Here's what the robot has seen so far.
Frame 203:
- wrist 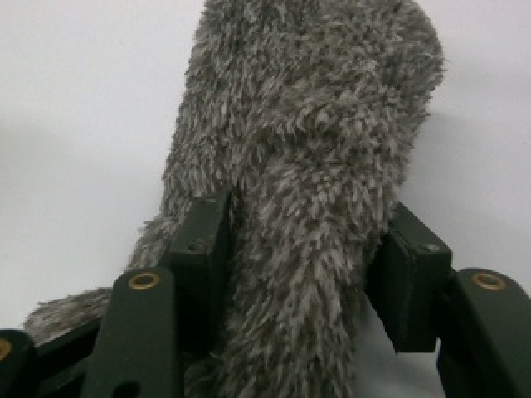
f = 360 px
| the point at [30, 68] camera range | 7.4 inches |
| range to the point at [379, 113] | 3.1 inches |
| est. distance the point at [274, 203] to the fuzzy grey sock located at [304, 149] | 0.5 inches |
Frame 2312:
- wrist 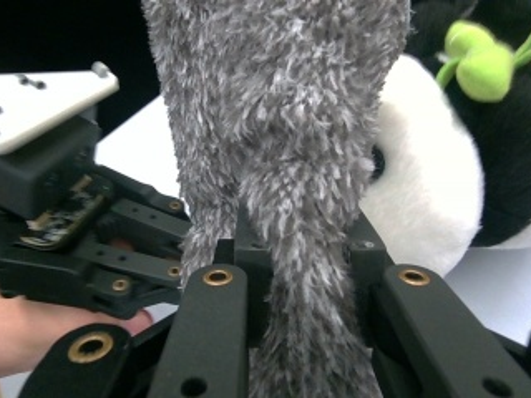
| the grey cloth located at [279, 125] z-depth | 3.2 inches |
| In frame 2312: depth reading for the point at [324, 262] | 3.1 inches |
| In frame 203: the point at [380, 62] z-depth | 3.3 inches |
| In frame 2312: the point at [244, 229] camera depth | 3.4 inches |
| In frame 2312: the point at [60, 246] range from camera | 6.3 inches |
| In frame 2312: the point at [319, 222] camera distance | 3.2 inches |
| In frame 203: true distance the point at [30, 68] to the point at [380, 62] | 7.4 inches |
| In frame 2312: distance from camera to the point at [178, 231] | 7.3 inches |
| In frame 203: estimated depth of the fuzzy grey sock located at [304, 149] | 3.2 inches |
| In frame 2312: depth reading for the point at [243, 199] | 3.6 inches |
